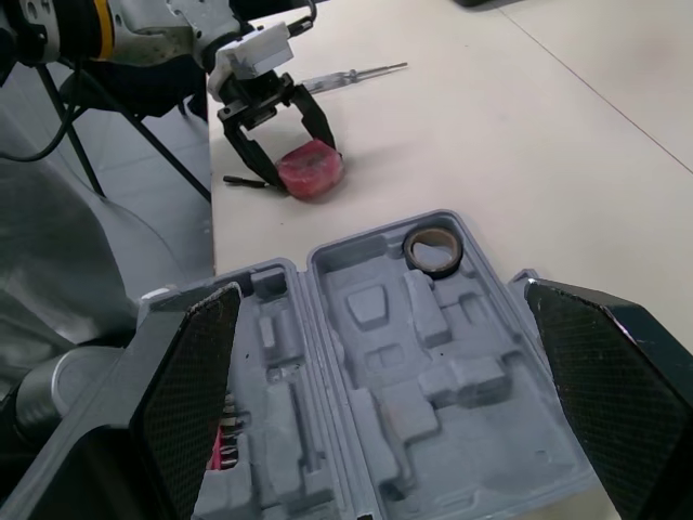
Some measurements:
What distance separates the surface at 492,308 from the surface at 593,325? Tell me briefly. ~21.2 cm
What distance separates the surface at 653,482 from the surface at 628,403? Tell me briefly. ~1.1 cm
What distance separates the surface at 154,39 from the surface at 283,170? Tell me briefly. ~15.1 cm
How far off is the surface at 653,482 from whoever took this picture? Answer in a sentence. The depth is 6.2 cm.
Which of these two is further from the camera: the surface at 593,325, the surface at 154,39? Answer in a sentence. The surface at 154,39, it's more distant.
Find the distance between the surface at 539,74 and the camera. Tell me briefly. Roughly 45.0 cm from the viewpoint.
